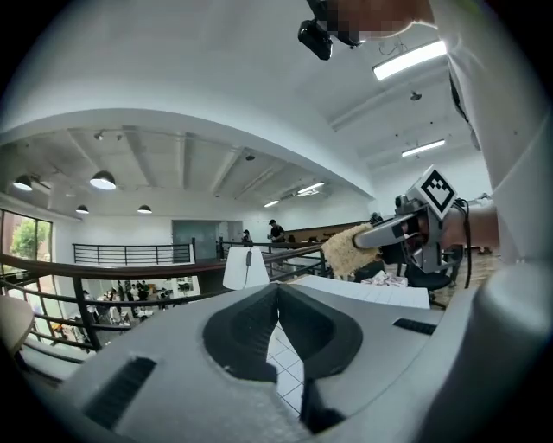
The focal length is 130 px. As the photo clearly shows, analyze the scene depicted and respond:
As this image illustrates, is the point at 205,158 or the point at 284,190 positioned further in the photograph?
the point at 284,190

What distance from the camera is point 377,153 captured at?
299.1cm

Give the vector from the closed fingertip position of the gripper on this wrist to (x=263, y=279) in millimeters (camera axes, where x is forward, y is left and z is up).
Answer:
(440, 65, -211)

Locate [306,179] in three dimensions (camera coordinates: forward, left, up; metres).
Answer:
(5.061, -1.194, 1.633)

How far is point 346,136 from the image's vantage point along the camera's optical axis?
9.017ft

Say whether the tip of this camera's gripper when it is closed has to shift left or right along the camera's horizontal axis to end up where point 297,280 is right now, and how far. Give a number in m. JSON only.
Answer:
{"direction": "right", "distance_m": 0.179}

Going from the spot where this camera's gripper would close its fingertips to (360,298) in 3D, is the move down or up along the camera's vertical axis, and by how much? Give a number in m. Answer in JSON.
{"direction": "down", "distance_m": 0.417}

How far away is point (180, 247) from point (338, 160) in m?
6.462

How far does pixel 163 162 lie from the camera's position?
3.050 m

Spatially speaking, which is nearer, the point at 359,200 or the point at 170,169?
the point at 170,169

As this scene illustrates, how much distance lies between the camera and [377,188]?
3842 millimetres

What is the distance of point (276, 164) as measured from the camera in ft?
12.838

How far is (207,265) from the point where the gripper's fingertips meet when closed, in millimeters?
911

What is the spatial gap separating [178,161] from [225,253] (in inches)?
168.57

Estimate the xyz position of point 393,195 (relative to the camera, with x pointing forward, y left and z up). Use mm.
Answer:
(3453, -3900, 829)

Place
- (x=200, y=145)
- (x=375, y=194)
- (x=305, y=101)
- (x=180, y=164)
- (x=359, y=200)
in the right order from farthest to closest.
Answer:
1. (x=359, y=200)
2. (x=375, y=194)
3. (x=180, y=164)
4. (x=200, y=145)
5. (x=305, y=101)

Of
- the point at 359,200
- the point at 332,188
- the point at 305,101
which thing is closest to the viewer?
the point at 305,101

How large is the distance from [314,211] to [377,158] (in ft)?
10.627

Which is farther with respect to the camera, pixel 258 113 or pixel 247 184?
pixel 247 184

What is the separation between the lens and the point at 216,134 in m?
1.039

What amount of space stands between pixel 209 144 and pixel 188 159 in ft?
3.274

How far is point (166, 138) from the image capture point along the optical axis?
7.500 ft

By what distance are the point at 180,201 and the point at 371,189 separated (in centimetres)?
741.4

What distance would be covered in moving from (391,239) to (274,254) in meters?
1.110

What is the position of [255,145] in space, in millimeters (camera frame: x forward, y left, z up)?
(1286, 230, 800)

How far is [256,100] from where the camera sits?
48.38 inches

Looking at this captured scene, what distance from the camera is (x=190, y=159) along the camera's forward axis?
11.035 ft
